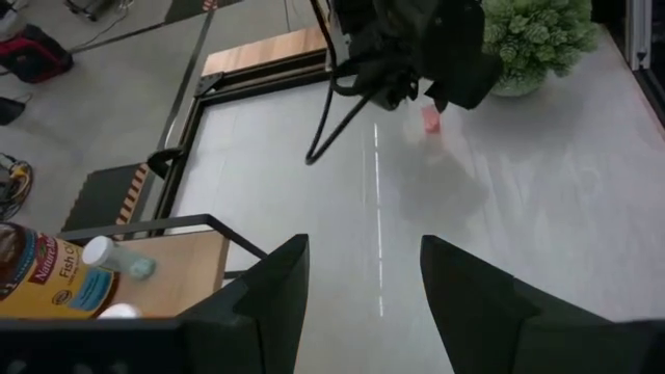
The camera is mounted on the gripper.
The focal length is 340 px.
Camera distance of pixel [217, 310], in centimetres? Round it. -> 6cm
What's the as-the-crow-flies distance from pixel [478, 38] to pixel [217, 310], in centimetres? Round it. -> 30cm
What is the distance between the camera and pixel [472, 20], in centimetres? Round it. -> 26cm
